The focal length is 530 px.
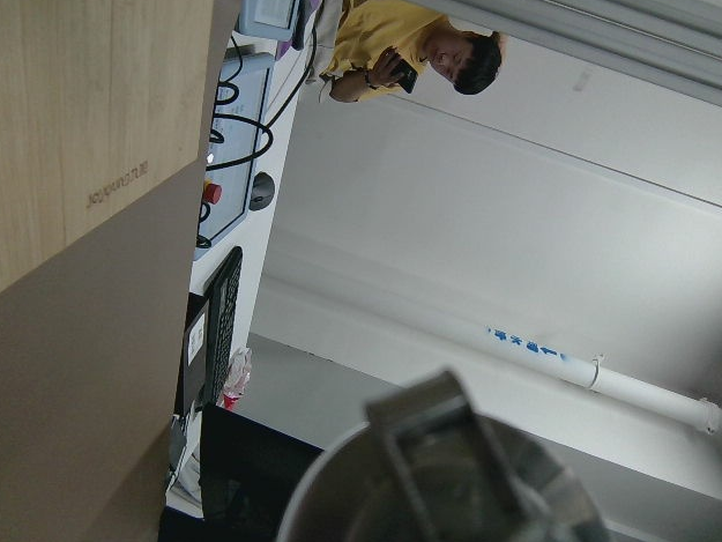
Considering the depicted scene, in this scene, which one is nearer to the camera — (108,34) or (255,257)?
(108,34)

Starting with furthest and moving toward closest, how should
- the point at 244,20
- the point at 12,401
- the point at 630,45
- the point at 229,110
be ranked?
the point at 229,110 > the point at 244,20 > the point at 630,45 > the point at 12,401

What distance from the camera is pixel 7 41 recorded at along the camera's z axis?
0.777ft

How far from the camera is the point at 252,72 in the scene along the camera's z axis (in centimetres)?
78.7

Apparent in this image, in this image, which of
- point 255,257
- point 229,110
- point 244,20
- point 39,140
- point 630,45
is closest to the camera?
point 39,140

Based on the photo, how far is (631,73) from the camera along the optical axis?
416 millimetres

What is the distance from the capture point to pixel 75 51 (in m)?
0.28

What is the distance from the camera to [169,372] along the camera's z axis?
0.67 meters

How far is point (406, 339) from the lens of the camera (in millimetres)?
2533

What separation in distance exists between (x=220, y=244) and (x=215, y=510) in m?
0.49

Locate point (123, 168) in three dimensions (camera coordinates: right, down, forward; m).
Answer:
(-0.164, -0.071, 0.367)

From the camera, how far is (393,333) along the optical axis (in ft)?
8.35

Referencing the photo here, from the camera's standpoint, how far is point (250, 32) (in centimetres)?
71.8

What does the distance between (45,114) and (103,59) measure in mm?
53

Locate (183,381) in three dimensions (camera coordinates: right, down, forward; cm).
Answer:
(-28.6, 17.8, 86.0)

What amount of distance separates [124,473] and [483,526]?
1.774 feet

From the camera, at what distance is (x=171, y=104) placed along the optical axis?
15.82 inches

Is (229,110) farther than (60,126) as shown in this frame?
Yes

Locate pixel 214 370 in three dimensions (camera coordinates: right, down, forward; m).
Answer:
(-0.324, 0.220, 1.183)

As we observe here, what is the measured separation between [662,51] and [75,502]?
650 mm

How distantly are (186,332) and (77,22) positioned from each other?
22.44 inches

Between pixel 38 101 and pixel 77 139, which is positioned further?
pixel 77 139

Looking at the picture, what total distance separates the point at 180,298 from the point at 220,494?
1.609ft
